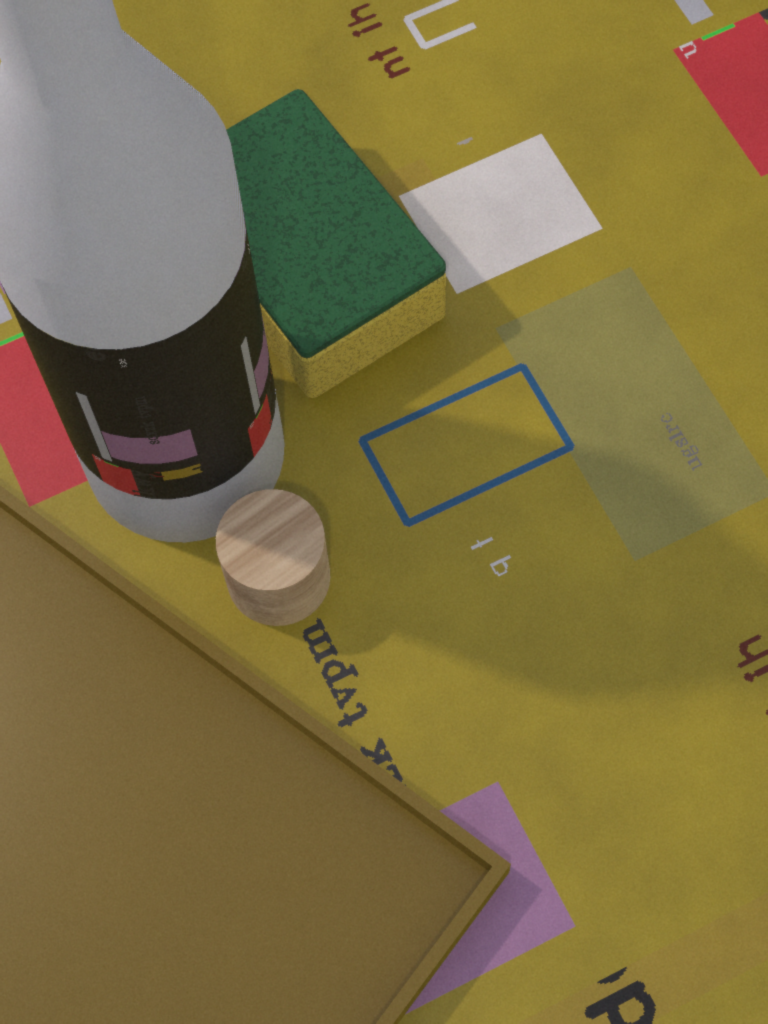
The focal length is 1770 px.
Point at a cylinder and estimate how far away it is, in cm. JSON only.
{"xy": [274, 557], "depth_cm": 61.6}
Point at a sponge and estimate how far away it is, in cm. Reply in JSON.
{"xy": [328, 247], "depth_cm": 66.2}
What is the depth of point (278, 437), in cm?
65.2
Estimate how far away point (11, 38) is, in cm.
42.9
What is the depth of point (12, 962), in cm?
59.7
